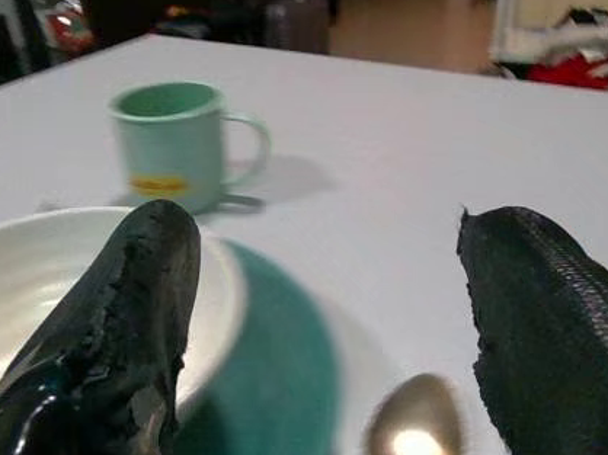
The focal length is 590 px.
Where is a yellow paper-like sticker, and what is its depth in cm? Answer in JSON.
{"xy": [154, 186], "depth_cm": 40.0}
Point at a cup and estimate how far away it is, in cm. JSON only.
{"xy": [168, 128], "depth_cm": 38.1}
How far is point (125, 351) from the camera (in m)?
0.066
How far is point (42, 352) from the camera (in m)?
0.063
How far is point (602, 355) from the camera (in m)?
0.063
